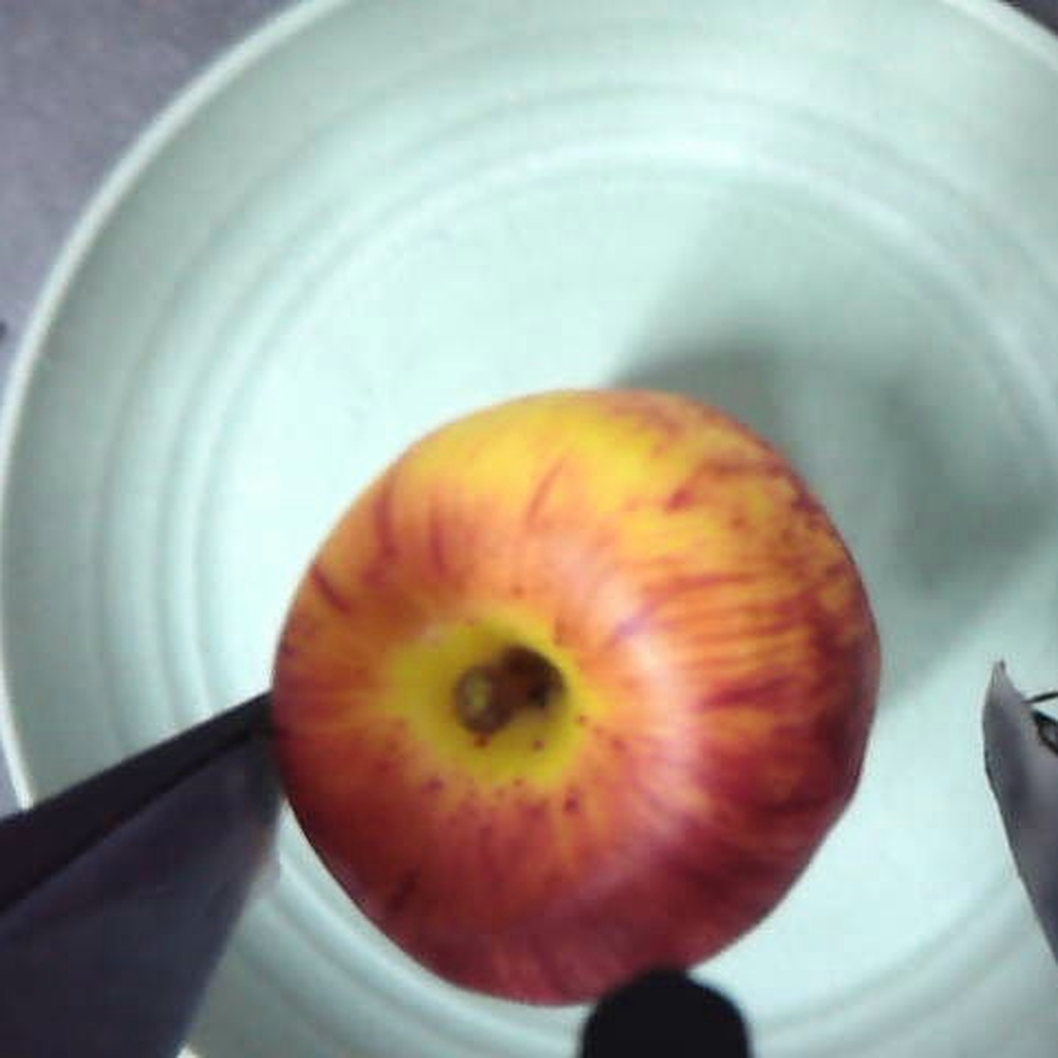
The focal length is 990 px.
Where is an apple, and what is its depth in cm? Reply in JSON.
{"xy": [576, 662], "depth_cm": 9.7}
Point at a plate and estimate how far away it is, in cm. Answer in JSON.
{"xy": [876, 225], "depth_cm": 15.2}
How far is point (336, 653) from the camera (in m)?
0.104
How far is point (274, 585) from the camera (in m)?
0.172
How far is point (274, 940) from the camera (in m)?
0.171
